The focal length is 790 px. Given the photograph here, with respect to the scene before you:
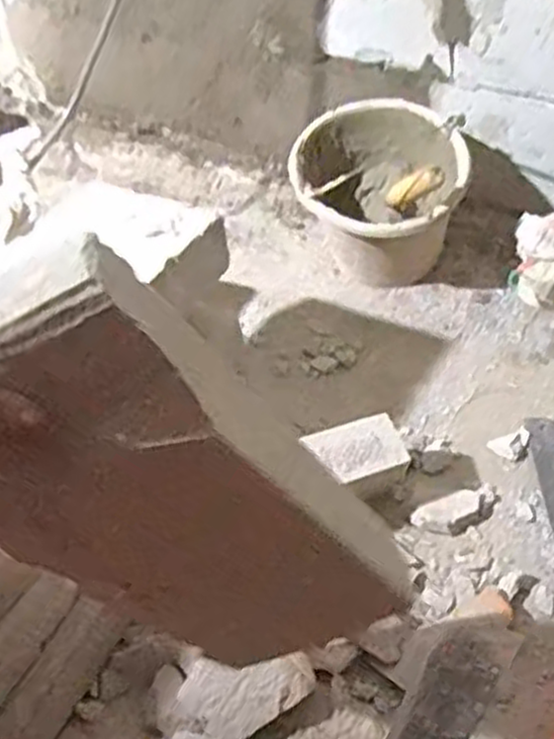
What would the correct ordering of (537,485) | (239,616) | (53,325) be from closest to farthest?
(53,325)
(239,616)
(537,485)

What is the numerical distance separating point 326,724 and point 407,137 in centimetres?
93.4

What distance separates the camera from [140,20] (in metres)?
1.506

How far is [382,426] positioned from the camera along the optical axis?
0.995m

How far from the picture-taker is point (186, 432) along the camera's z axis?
44.4 cm

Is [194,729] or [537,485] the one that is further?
[537,485]

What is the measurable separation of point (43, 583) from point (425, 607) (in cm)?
43.7

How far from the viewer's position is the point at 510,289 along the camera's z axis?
1.312 m

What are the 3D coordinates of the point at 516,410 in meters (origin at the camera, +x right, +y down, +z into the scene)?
(0.358, 0.062, 1.151)

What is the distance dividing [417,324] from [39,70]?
898 mm

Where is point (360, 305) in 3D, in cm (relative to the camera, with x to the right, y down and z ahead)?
(14.2, -10.2, 134.5)

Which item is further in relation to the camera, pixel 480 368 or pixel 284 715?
pixel 480 368

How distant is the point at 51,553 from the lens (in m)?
0.810

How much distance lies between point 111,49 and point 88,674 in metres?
1.135

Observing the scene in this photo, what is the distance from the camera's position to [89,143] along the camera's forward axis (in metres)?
1.658

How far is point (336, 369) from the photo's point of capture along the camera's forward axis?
4.015ft

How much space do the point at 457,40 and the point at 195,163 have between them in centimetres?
54.3

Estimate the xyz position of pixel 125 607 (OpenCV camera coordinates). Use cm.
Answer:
(-16.6, 26.4, 86.9)

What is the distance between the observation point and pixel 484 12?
1.244m

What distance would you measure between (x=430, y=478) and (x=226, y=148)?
32.69 inches

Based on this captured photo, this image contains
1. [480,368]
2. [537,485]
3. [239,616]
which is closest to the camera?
[239,616]

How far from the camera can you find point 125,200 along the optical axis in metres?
1.009

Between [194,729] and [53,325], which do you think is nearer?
[53,325]
